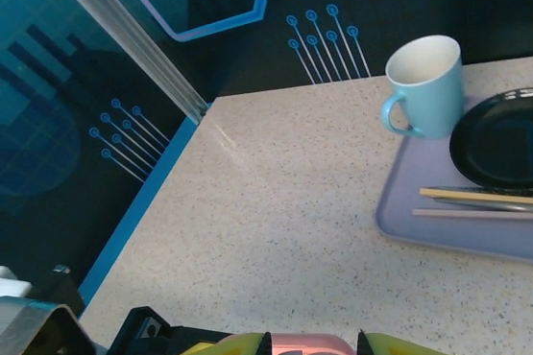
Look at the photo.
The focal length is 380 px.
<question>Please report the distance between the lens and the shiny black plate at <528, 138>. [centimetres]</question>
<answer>I'd estimate 41.3 cm.</answer>
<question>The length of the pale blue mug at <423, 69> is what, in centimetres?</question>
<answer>About 11.7 cm, I think.</answer>
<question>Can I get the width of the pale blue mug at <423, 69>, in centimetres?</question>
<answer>8.3 cm wide.</answer>
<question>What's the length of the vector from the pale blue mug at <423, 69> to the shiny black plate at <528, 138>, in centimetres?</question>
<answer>Roughly 14.6 cm.</answer>
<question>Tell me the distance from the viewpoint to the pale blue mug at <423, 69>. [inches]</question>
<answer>Around 18.0 in.</answer>
